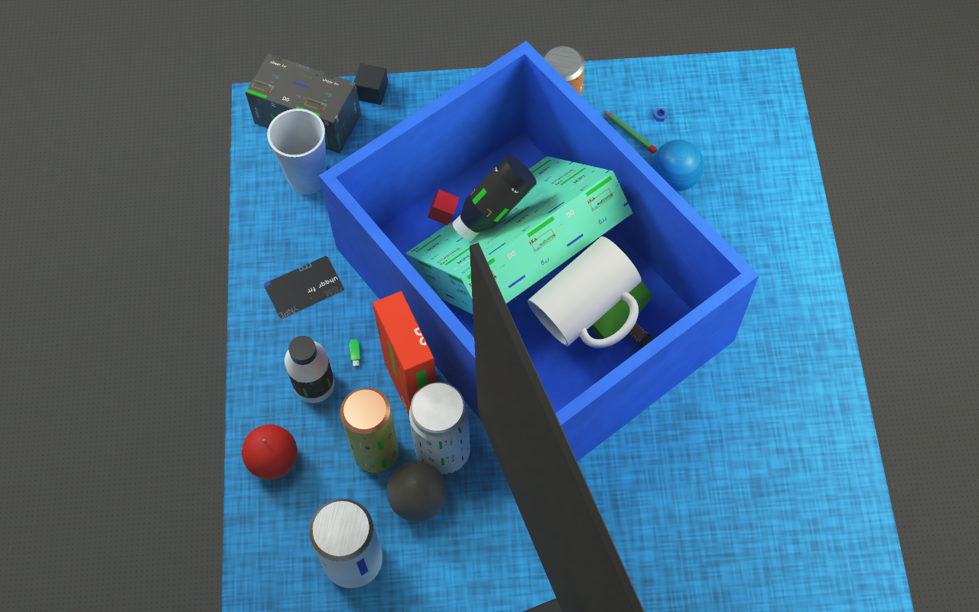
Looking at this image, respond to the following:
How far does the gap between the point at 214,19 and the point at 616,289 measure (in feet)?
5.015

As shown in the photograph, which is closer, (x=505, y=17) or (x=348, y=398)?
(x=348, y=398)

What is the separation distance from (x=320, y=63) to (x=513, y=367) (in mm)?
1691

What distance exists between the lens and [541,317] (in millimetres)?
1501

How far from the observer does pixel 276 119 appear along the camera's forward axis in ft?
5.215

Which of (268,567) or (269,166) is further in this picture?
(269,166)

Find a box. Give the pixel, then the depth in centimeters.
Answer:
[403,347], 138.5 centimeters

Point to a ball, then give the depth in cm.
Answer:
(679, 164), 160.6 cm

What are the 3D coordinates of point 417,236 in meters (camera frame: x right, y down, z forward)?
(-0.089, -0.087, 1.632)

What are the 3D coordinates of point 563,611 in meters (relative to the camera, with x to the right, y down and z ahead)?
(0.073, 0.303, 1.302)

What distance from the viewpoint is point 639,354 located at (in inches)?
54.15

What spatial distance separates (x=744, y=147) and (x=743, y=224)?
0.376ft

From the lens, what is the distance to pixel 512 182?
4.773 feet

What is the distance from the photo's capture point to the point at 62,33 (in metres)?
2.675

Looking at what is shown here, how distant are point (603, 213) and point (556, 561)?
17.56 inches

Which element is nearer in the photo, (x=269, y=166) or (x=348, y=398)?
(x=348, y=398)

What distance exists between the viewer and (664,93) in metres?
1.725

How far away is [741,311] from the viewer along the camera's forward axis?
1484 millimetres

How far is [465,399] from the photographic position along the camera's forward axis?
1.531 meters
